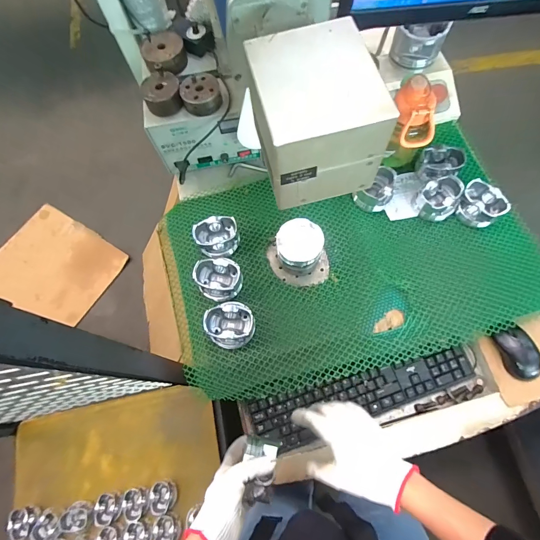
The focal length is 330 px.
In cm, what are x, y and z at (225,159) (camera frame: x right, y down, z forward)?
(-9.6, -24.0, 70.7)

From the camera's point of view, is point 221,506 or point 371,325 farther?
point 371,325

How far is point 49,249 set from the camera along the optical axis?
150.0 cm

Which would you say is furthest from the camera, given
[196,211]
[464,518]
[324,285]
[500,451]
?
[500,451]

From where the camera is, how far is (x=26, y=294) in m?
1.377

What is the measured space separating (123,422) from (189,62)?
3.427 ft

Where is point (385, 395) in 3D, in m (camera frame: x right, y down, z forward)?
(0.217, 0.235, 0.612)

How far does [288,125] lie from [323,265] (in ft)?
1.315

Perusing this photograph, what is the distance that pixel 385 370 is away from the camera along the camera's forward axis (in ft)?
2.036

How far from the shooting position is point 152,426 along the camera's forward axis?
1.039m

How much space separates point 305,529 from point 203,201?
1.914 ft

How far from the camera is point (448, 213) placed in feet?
2.062

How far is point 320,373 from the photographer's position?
0.560 metres

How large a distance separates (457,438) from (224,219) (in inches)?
22.54

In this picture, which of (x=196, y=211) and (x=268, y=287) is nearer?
(x=268, y=287)

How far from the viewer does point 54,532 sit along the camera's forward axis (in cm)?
90.8

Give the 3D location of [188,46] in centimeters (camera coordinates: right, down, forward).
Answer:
(-15.8, -43.6, 63.4)

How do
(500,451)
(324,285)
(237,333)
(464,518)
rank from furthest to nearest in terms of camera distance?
(500,451) → (324,285) → (237,333) → (464,518)

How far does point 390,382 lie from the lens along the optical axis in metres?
0.616

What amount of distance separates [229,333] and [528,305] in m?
0.527

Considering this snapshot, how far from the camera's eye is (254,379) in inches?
22.06

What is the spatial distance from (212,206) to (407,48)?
1.701 feet
